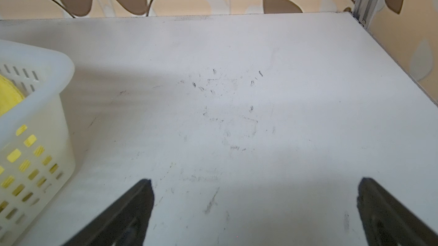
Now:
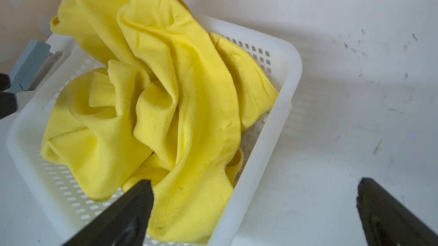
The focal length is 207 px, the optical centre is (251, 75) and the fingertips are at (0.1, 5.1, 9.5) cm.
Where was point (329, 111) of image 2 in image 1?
[158, 162]
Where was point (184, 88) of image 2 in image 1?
out of view
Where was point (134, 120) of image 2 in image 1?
out of view
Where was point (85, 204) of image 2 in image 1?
out of view
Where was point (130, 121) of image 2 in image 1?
out of view
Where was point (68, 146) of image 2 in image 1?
out of view
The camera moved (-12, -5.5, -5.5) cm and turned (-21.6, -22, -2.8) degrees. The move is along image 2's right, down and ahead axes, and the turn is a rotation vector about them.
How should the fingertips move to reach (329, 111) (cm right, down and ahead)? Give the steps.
In image 1: (158, 162)
Lens distortion: small
Without the rotation = (158, 162) rotated by (21.6, 22, 2.8) degrees = (245, 73)
Parallax in x = 245 - 329 = -84 px
Pixels from centre = 245 - 251 = -6 px
Depth = (focal length × move right - pixels from centre × move ahead) / parallax = (207 × (-12) - (-6) × (-5.5)) / (-84) = (-2484 - 33) / (-84) = -2517 / (-84) = 30.0 cm
Right of the camera ≈ 11.3 cm
Down from the camera ≈ 4.9 cm
Offset = (right, down, depth) - fingertips = (11.3, 4.9, 30.0) - (0.1, 5.1, 9.5) = (11.2, -0.2, 20.5) cm
Would closing now pinch that exact spot? no
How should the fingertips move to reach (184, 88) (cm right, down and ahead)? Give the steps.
In image 1: out of view, so can't triangulate
Estimated depth ≈ 27.1 cm
Right of the camera = (x - centre x) × depth / focal length = (184 - 251) × 27.1 / 207 = -8.8 cm
Down from the camera = (y - centre y) × depth / focal length = (88 - 75) × 27.1 / 207 = 1.7 cm
Offset = (right, down, depth) - fingertips = (-8.8, 1.7, 27.1) - (0.1, 5.1, 9.5) = (-8.9, -3.4, 17.6) cm
Would closing now pinch that exact spot? no
